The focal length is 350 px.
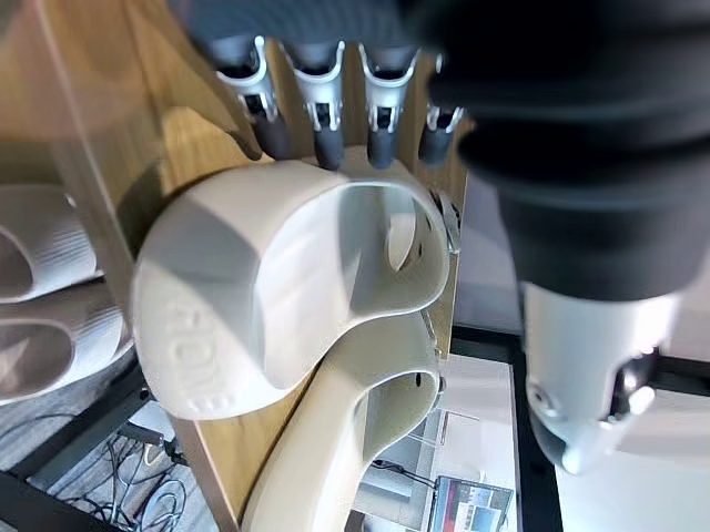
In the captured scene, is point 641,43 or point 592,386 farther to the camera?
point 592,386

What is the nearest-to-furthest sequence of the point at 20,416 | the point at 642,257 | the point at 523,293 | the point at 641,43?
1. the point at 641,43
2. the point at 642,257
3. the point at 523,293
4. the point at 20,416

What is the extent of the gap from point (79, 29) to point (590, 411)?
0.178 meters

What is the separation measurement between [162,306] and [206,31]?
79 millimetres

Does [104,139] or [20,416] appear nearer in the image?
[104,139]

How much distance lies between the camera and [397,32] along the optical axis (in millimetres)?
65

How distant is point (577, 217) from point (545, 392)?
67 millimetres

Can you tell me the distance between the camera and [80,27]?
0.296 feet

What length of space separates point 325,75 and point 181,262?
0.072 meters

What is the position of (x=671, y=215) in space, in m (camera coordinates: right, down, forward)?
(0.055, -0.013, 0.062)

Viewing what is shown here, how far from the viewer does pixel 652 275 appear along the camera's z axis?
71 mm

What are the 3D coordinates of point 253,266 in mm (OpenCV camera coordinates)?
(-37, -7, 117)

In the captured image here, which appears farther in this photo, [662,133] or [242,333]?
[242,333]

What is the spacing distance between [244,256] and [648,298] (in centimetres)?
11.0

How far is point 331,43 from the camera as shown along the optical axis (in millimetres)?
78

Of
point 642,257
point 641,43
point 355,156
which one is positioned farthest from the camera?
point 355,156

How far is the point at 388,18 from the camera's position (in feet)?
0.212

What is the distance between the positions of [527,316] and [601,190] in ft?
0.151

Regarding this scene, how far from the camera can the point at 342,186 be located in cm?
13.6

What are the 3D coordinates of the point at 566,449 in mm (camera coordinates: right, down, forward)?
(73, 59, 125)

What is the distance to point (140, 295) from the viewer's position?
0.113 m

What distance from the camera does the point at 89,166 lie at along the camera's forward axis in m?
0.101

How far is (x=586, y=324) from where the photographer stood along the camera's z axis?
8.4 centimetres
